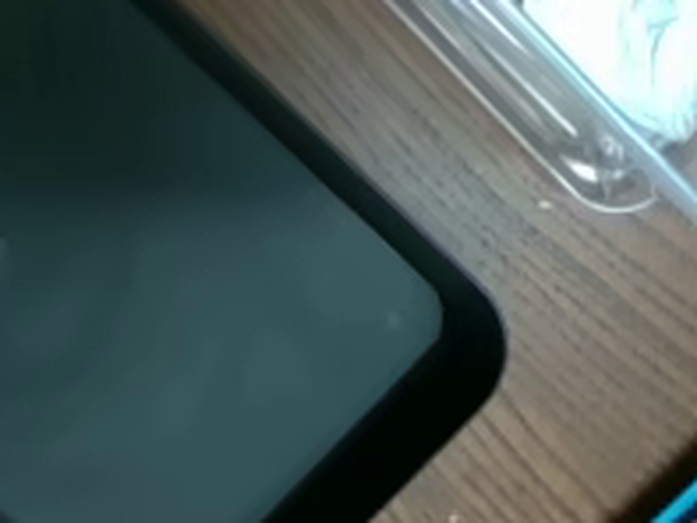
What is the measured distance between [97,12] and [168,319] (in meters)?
0.10

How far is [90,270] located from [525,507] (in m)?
0.17

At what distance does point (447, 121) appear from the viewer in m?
0.36

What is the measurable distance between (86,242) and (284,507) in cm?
10.7

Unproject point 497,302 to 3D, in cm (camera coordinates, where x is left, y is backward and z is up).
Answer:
(-4.8, -37.3, -1.3)

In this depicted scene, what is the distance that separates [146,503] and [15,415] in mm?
50

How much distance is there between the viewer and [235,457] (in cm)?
37.0

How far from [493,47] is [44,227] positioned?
148mm

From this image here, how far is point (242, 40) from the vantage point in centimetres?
34.6

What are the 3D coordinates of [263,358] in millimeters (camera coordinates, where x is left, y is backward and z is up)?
(27, -365, -31)

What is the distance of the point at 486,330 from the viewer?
37.4 cm

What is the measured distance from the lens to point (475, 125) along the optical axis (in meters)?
0.36

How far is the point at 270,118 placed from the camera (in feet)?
1.15

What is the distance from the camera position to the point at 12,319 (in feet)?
1.15

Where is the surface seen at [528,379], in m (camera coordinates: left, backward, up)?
(-0.060, -0.380, -0.040)

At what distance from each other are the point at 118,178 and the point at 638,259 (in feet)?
0.55

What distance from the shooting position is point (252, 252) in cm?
35.8

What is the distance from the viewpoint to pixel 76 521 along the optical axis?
1.204 ft
